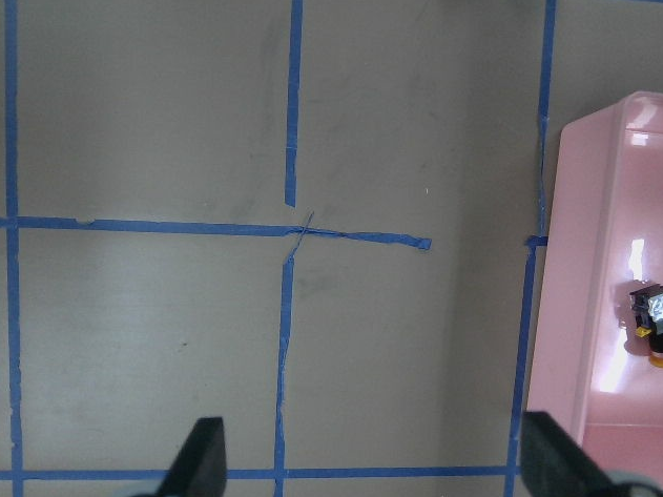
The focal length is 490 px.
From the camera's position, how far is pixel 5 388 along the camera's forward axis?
441 mm

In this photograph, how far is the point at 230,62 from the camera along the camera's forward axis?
1.404 feet

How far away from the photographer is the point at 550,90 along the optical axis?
0.458 m

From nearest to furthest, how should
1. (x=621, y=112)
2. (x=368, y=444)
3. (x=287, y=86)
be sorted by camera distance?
1. (x=621, y=112)
2. (x=287, y=86)
3. (x=368, y=444)

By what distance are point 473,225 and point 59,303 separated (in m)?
0.387

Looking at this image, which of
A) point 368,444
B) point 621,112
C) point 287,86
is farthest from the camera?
point 368,444

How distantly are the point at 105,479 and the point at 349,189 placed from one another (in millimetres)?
356

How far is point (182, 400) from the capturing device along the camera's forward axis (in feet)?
1.498

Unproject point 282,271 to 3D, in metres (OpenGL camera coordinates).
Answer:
(-0.046, -0.021, -0.452)

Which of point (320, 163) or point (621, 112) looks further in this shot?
point (320, 163)

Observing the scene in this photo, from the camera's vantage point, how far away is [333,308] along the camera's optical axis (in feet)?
1.511

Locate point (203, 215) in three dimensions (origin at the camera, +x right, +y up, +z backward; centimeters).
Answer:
(-11.5, 2.9, -44.0)

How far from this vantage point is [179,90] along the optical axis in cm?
42.6

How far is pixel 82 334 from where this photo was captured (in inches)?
17.39

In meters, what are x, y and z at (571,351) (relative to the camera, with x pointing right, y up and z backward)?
(0.203, -0.087, -0.413)

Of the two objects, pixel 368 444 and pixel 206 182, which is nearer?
pixel 206 182

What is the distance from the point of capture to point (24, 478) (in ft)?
1.479

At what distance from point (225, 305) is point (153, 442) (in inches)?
5.83

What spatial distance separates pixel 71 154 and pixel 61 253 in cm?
8.8

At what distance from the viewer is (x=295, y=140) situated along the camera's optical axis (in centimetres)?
44.0

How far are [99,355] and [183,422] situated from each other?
99 millimetres

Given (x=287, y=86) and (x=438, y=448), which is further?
(x=438, y=448)

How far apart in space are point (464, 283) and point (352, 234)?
0.119m
